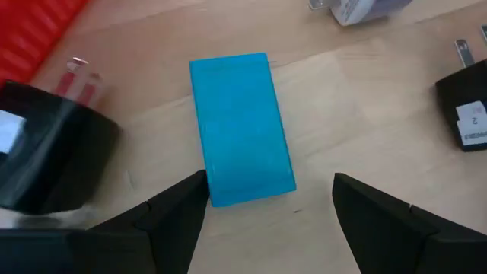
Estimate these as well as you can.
How far is the flat blue block at (243, 126) from my fingertips, in cm?
-> 2.8 centimeters
How far is the black plug at (466, 112) from my fingertips?
A: 10.4 centimeters B: 5.1 centimeters
-> A
